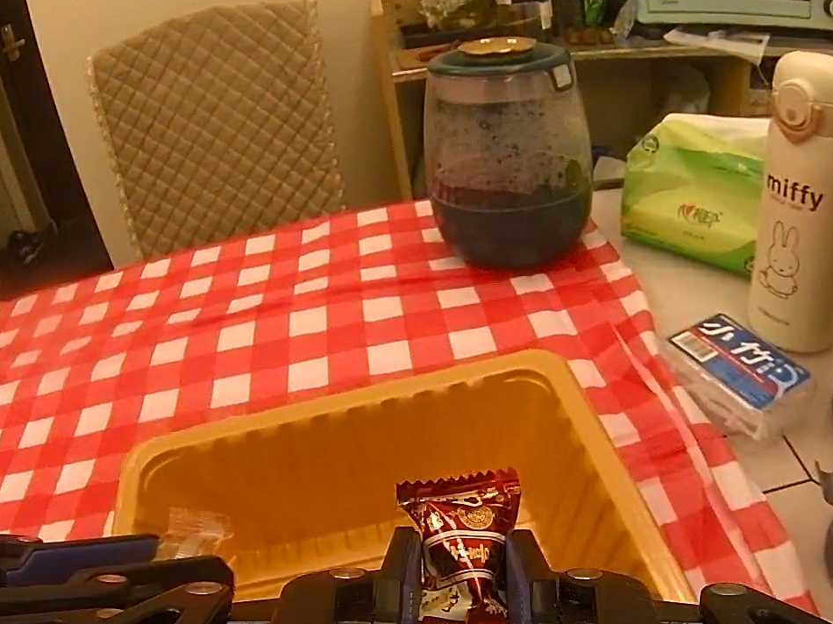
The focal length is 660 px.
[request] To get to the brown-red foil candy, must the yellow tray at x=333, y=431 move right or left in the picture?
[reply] Right
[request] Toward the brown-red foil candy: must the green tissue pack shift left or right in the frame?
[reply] Left
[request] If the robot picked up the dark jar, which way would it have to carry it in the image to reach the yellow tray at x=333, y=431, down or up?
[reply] Down
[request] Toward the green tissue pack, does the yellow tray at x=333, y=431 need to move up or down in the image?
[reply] Up
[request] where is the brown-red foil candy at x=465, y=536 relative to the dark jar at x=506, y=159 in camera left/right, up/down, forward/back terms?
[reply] 30 mm left, 187 mm down, 293 mm back
